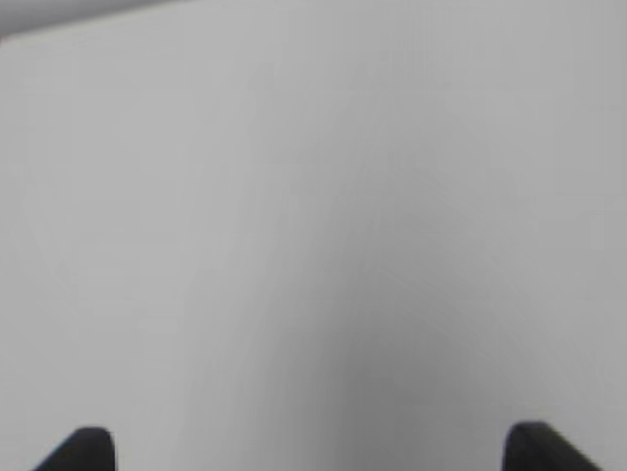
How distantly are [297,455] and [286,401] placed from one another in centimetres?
2.6

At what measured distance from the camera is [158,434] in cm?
38.9

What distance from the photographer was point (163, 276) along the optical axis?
0.435 m

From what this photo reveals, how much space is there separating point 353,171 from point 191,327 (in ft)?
0.389

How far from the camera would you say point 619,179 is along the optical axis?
378mm

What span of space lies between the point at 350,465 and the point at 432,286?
0.300ft

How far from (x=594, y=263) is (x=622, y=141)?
6.5 centimetres

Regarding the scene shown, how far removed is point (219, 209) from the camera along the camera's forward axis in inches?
17.55

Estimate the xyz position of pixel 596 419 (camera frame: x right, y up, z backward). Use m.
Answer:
(0.114, -0.074, -0.328)

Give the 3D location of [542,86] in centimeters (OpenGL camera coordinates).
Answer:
(11.6, 7.6, -41.6)

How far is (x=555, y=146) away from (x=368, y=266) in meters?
0.108

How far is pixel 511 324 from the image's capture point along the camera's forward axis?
35.9 cm

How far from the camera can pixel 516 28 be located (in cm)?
44.1

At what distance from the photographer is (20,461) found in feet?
1.335

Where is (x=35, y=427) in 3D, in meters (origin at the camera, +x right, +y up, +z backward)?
(-0.144, -0.100, -0.414)

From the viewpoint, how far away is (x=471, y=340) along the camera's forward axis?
361 millimetres

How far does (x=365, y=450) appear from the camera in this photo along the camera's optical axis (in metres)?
0.352

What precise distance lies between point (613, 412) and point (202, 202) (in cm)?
23.9
